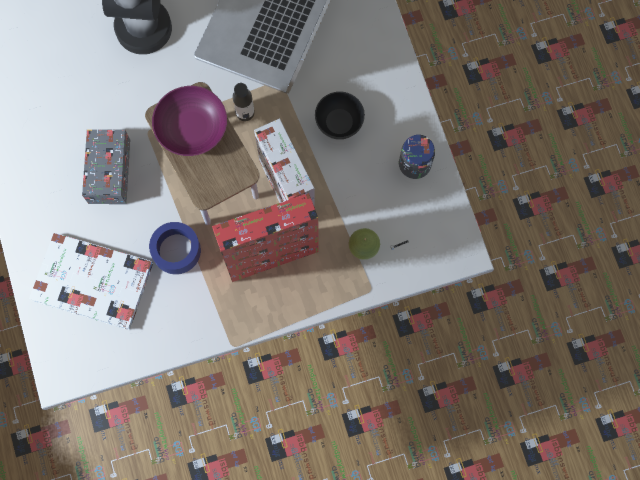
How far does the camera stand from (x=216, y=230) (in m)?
2.080

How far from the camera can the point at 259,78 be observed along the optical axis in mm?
2454

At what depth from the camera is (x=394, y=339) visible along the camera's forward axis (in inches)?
126.86

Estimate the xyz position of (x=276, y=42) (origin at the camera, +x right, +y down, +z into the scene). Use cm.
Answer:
(-10.2, -46.4, 247.6)

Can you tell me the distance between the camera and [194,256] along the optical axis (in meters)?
2.306

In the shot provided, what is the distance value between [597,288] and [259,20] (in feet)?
4.692

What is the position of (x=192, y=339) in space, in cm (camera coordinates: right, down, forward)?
(-27.9, 21.8, 230.9)

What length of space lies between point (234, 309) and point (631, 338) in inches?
57.43

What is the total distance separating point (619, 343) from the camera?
3.219 metres

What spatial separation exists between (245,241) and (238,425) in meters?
1.218

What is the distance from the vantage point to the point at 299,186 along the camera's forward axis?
7.163ft

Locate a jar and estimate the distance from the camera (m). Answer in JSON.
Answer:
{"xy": [416, 156], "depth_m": 2.310}

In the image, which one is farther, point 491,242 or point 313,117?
point 491,242

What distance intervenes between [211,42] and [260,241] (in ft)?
2.011

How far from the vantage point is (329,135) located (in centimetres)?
238.1

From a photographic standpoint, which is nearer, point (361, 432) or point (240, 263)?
point (240, 263)

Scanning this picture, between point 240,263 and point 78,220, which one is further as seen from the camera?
point 78,220

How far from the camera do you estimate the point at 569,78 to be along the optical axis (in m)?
3.442
